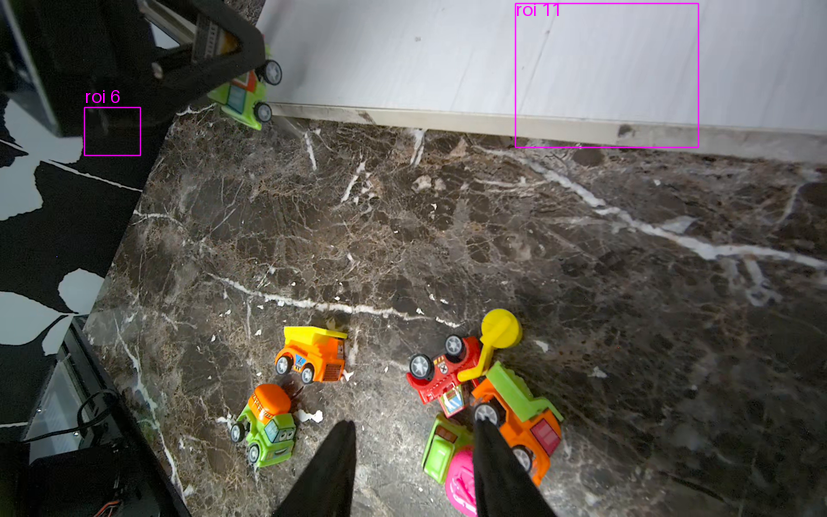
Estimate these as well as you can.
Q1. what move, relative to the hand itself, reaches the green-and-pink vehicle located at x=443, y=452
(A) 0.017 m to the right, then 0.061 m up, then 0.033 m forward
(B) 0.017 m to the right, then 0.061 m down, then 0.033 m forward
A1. B

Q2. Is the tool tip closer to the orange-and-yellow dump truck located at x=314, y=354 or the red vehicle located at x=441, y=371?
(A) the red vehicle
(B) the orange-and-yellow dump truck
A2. A

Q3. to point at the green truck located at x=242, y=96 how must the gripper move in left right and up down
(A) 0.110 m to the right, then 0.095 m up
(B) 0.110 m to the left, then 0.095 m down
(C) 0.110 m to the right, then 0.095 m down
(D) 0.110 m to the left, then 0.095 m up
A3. D

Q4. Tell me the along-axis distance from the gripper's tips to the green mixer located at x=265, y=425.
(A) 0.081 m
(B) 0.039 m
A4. A

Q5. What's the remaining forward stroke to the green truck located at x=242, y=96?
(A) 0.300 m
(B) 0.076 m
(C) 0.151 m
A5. C

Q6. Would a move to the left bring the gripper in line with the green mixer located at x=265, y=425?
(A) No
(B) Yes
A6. B

